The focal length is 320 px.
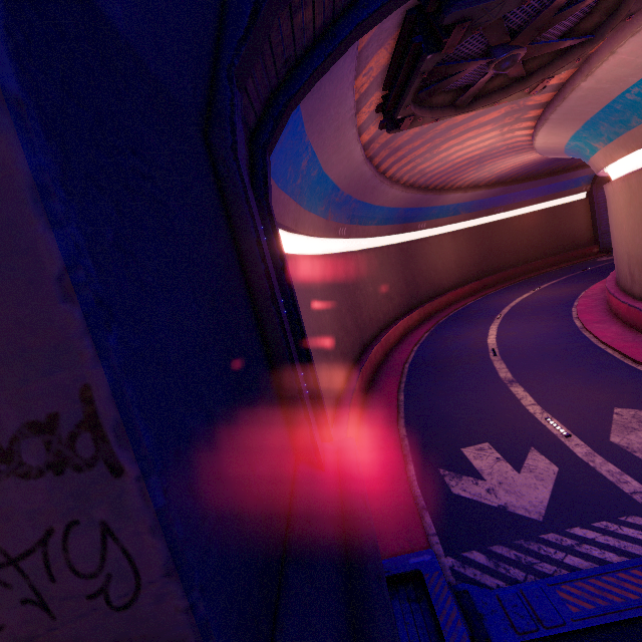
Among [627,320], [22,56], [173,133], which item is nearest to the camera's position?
[22,56]

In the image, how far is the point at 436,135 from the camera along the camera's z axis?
645 inches

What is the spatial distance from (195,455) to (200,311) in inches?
36.1

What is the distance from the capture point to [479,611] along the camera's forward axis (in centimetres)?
589

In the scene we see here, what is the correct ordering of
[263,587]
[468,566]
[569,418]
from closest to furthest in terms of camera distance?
[263,587] → [468,566] → [569,418]

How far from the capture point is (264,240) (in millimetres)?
3875

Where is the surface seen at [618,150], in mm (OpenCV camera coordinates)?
(13790, -7883, 14883)

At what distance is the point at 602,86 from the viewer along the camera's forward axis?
37.9 ft

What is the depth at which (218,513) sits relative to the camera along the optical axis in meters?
1.69

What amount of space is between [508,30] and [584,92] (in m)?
6.77

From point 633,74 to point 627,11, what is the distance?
14.4 ft

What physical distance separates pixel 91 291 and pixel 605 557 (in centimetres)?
959

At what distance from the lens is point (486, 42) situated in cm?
830

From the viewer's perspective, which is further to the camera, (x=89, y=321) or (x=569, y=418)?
(x=569, y=418)

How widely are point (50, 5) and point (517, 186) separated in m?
45.2

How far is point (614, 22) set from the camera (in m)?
8.09

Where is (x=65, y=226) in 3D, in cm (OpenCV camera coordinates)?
(-91, -34, 114)

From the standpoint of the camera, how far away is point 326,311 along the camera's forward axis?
1487 cm

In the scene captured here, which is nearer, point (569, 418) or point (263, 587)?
point (263, 587)

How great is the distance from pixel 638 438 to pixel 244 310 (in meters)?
12.1

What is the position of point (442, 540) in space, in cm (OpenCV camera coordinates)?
(290, 522, 764)

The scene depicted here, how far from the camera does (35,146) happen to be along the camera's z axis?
1.10 meters
